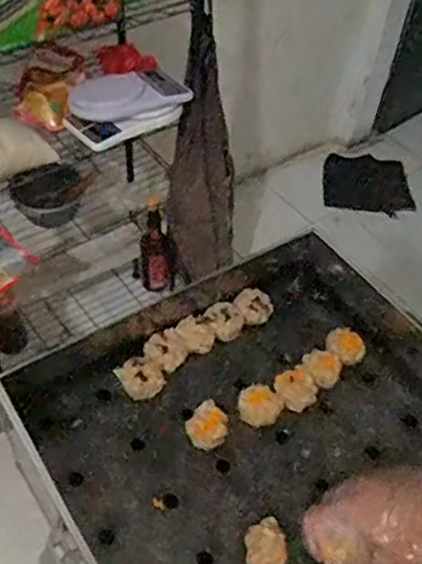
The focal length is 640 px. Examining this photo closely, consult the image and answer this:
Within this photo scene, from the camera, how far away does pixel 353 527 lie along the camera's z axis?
20.59 inches

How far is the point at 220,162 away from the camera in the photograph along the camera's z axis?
1422mm

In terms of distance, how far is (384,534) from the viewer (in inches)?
19.73

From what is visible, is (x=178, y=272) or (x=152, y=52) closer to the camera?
(x=152, y=52)

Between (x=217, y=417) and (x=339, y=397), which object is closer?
(x=217, y=417)

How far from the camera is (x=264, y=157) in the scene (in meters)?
2.41

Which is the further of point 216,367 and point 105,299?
point 105,299

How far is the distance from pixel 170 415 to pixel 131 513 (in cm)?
11.0

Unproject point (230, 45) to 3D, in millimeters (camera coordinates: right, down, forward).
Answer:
(61, -717, 2020)

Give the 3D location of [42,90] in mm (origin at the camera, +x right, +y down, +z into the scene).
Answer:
(-322, -362, 1260)

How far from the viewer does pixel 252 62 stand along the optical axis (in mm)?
2092

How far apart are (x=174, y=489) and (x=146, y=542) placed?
5.9 centimetres

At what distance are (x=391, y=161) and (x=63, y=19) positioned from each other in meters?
1.69

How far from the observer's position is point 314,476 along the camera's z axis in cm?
63.9

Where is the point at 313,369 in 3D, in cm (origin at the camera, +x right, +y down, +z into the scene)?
(11.1, 9.6, 69.2)

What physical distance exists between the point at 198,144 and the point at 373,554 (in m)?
1.02

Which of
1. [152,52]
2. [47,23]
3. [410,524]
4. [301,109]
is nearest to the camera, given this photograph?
[410,524]

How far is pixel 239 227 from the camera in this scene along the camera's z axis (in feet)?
7.29

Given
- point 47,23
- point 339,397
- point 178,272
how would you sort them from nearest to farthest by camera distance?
point 339,397
point 47,23
point 178,272

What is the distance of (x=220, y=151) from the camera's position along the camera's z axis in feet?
4.60

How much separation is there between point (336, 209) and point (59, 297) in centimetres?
111.8

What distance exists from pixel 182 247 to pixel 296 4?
34.15 inches

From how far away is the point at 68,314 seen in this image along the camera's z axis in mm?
1683
